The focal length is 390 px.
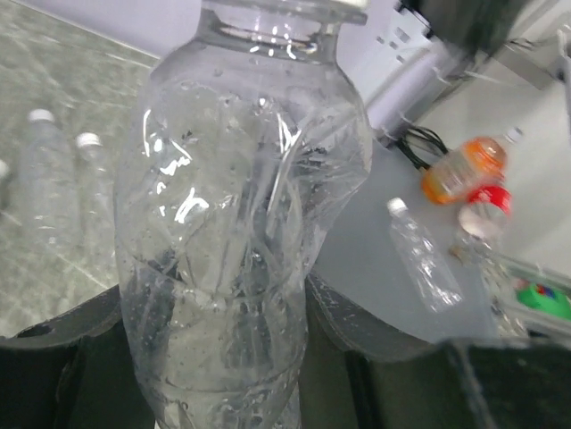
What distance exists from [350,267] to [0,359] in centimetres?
64.2

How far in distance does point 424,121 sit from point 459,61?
11.26 inches

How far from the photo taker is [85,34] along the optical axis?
0.69 m

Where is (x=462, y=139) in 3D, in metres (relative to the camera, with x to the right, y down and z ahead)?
(0.485, -0.206, 1.110)

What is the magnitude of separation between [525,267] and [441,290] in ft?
1.06

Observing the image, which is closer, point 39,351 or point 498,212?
point 39,351

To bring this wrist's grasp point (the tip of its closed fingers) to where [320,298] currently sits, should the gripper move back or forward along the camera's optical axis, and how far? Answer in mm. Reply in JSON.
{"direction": "back", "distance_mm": 46}

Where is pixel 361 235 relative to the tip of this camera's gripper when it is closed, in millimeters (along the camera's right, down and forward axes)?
(156, 20, 567)

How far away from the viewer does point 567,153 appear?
124.7 centimetres

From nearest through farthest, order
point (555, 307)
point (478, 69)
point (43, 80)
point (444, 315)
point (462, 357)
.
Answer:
point (462, 357) < point (43, 80) < point (444, 315) < point (478, 69) < point (555, 307)

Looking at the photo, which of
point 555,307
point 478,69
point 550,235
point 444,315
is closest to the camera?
point 444,315

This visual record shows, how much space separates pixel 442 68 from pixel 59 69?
0.70m

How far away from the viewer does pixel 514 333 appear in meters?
0.76

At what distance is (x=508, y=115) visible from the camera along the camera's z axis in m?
1.09

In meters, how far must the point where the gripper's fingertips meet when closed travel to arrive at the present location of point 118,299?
0.06

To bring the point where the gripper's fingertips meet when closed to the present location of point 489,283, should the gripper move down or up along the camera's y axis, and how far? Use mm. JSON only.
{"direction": "down", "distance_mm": 120}

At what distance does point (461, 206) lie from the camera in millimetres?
878

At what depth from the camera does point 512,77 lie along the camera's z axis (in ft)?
2.56

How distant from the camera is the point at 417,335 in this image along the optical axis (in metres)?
0.65

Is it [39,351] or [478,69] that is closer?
[39,351]

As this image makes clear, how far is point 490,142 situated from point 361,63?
0.40 m

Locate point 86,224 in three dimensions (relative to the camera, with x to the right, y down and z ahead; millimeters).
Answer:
(-270, 14, 498)

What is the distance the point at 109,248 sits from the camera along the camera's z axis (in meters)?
0.49

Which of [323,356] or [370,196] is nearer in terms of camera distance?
[323,356]

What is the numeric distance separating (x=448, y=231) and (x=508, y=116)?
47.6cm

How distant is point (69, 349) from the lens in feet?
0.19

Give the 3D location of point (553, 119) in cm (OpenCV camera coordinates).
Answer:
(72.3, -25.8, 111.0)
